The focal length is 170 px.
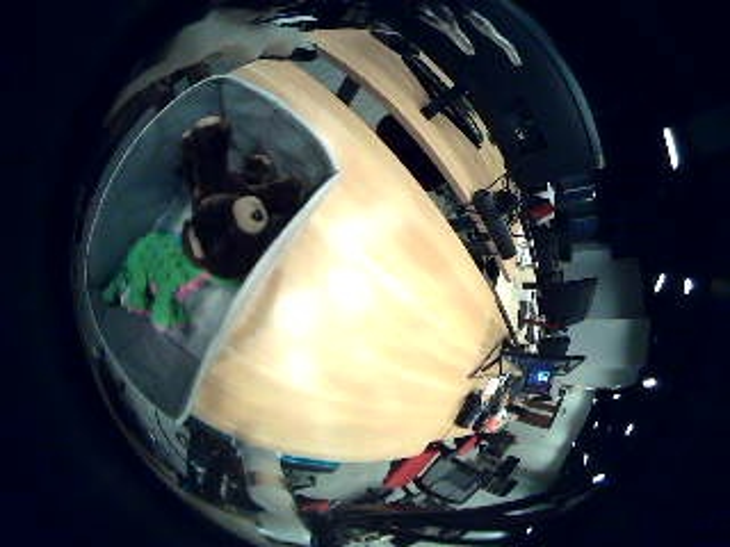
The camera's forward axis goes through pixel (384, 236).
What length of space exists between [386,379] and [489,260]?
1.773 metres

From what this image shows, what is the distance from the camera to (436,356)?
17.35 inches

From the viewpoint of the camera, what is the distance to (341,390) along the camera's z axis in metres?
0.286

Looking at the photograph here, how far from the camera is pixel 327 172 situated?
17.3 centimetres

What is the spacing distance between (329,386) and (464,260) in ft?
1.723

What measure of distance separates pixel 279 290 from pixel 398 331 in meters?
0.269

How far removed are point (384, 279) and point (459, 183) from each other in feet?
1.161

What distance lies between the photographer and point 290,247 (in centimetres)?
27.2

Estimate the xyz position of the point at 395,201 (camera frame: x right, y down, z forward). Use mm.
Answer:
(35, -121, 405)

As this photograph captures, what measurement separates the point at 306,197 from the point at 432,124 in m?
0.442

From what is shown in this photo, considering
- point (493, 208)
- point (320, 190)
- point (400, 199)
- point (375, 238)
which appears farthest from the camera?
point (493, 208)

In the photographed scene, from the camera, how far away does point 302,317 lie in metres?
0.270

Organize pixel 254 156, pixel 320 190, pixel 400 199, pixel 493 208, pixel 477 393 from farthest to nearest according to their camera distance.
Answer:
1. pixel 477 393
2. pixel 493 208
3. pixel 400 199
4. pixel 254 156
5. pixel 320 190

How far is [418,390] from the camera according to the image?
1.298 feet

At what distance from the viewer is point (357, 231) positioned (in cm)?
34.3

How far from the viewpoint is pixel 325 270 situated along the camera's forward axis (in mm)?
301

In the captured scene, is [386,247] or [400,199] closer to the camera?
[386,247]

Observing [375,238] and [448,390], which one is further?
[448,390]

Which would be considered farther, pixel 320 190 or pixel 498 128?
pixel 498 128

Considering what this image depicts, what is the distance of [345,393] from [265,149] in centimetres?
45.8

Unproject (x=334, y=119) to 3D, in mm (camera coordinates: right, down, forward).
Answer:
(-111, -309, 329)

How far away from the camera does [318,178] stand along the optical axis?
0.191 meters

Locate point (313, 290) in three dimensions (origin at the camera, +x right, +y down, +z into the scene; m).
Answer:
(-0.119, 0.069, 0.286)
